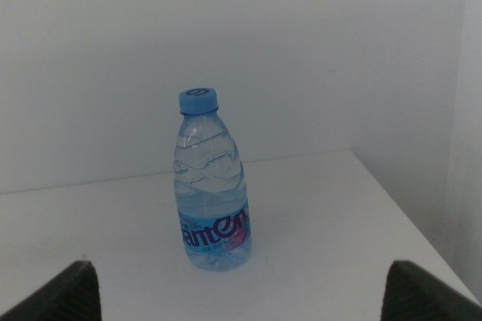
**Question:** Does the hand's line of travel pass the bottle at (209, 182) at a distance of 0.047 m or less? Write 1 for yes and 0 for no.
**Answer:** 0

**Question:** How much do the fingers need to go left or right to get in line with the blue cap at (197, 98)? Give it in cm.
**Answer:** Left: 2.3 cm

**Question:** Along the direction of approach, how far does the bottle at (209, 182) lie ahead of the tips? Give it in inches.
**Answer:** 10.5 in

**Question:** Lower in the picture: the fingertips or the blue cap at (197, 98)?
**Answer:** The fingertips

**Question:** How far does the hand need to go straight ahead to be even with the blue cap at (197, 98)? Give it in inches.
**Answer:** 10.7 in

